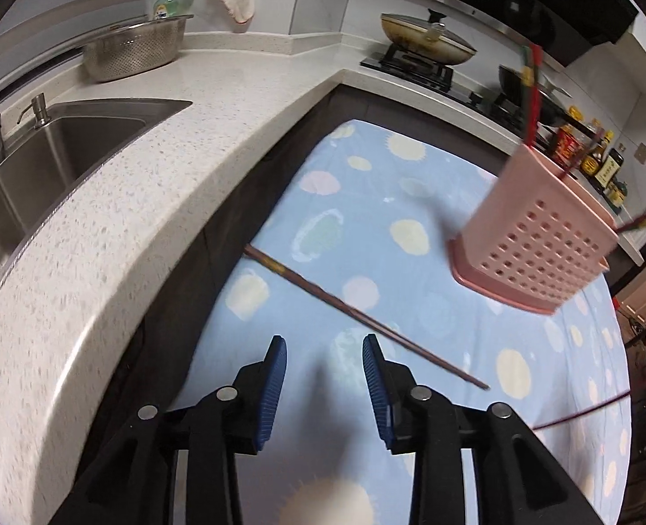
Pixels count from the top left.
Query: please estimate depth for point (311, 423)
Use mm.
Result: 150
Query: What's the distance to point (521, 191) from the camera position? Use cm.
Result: 17.1
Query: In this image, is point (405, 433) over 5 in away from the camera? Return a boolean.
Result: False
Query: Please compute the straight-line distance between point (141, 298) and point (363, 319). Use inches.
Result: 6.1
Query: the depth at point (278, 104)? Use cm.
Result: 28.7
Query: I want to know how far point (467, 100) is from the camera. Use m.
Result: 0.602
